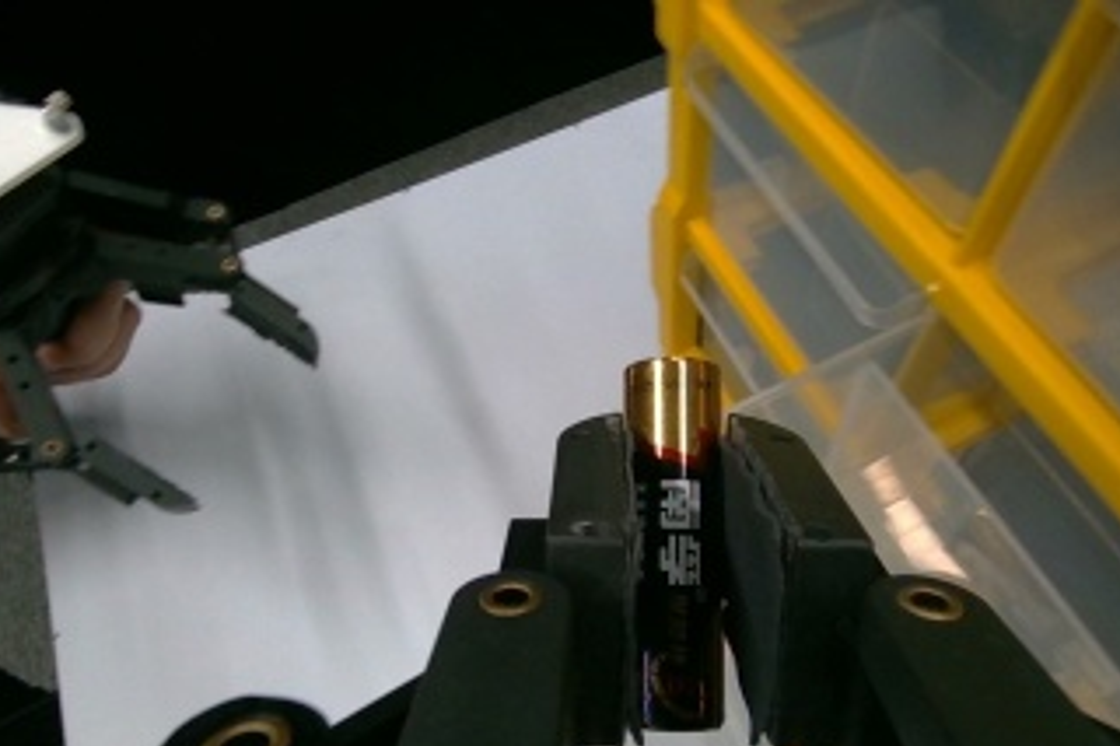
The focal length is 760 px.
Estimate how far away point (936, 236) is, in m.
0.184
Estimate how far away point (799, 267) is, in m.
0.263
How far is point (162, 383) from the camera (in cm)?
43.9
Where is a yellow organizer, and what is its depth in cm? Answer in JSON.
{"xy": [1002, 187], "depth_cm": 15.6}
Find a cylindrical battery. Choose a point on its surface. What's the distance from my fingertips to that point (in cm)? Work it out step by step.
Where the fingertips would meet: at (658, 464), depth ≈ 11.2 cm
Cylindrical battery: at (673, 383), depth ≈ 10.0 cm
Ahead = object depth - fingertip depth = 10.0 - 11.2 = -1.2 cm
Right of the fingertips ≈ 0.1 cm
Down from the fingertips ≈ -1.1 cm
Total distance = sqrt(ahead^2 + right^2 + down^2) = sqrt((-1.2)^2 + 0.1^2 + (-1.1)^2) = 1.6 cm
